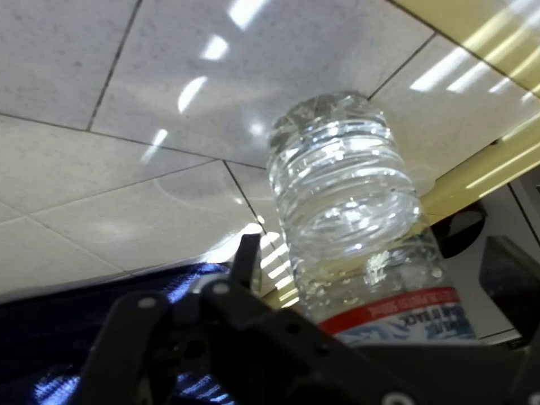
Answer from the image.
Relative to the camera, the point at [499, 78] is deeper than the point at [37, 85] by 0.041 meters.
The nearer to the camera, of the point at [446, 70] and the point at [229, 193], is the point at [446, 70].
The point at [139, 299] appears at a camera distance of 0.108 meters.
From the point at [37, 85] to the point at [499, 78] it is 0.205 meters.
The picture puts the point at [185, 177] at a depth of 0.225 meters.
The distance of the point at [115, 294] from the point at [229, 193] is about 0.133 meters.
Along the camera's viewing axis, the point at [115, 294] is 0.311 meters out.
